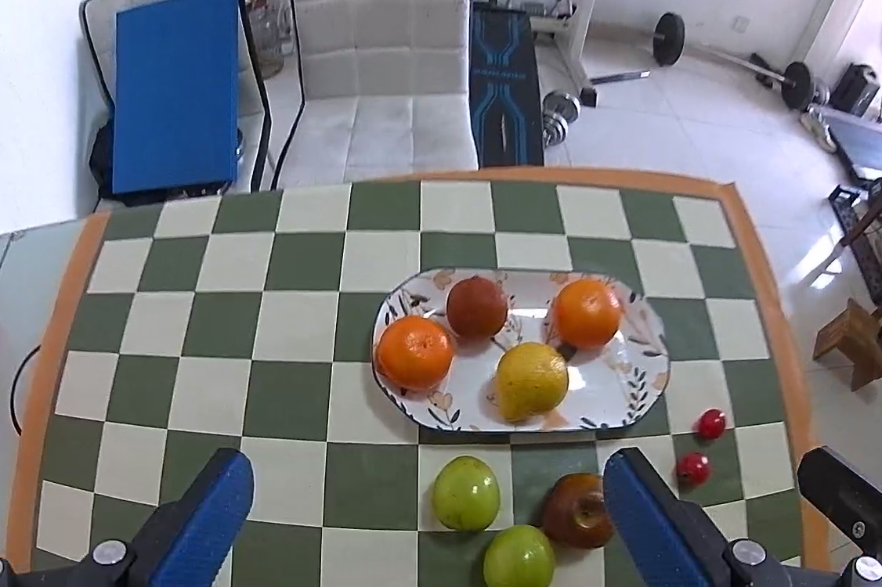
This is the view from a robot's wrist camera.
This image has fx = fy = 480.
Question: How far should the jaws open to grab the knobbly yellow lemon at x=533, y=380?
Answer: 6.0 cm

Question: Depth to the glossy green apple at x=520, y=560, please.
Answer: 31.8 cm

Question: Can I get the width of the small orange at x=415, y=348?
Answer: 6.2 cm

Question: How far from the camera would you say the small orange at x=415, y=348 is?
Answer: 38.5 cm

